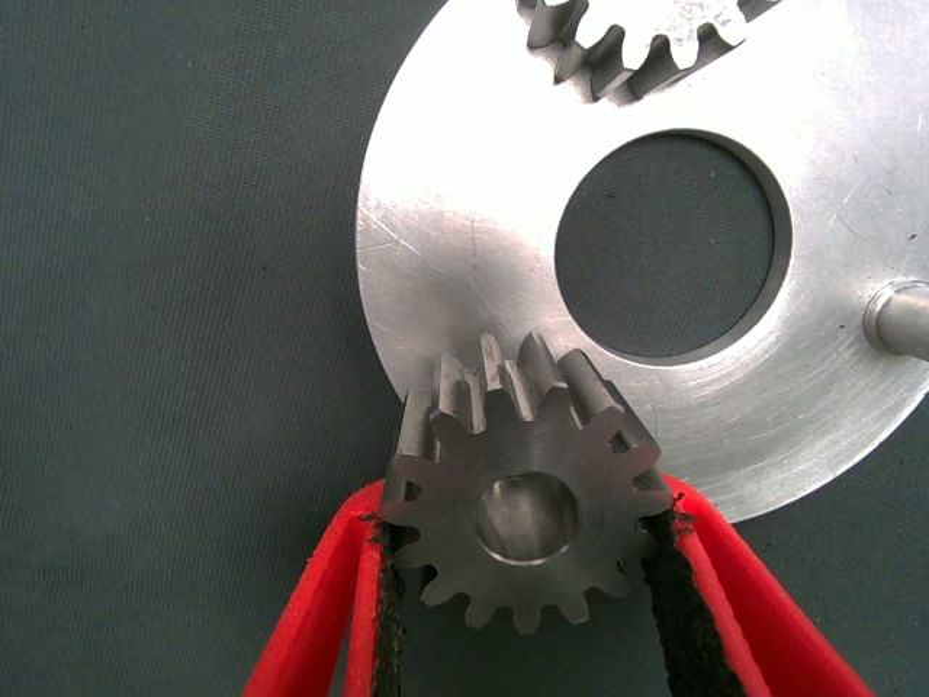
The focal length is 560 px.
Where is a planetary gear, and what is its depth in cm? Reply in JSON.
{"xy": [514, 494], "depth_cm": 9.1}
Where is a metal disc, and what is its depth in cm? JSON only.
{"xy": [482, 148], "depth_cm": 10.3}
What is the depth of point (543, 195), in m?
0.105
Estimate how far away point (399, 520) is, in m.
0.079
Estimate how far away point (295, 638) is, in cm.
6.3
